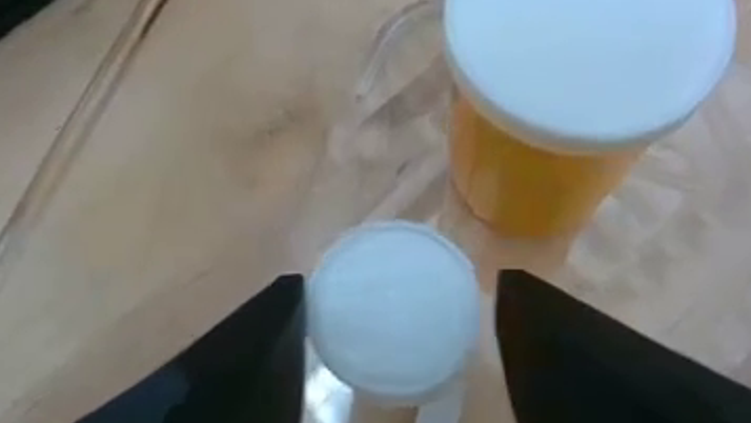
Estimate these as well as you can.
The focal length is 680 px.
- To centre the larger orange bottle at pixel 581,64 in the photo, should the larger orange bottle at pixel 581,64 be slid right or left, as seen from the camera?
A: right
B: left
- B: left
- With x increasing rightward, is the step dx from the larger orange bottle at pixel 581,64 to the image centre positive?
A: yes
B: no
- B: no
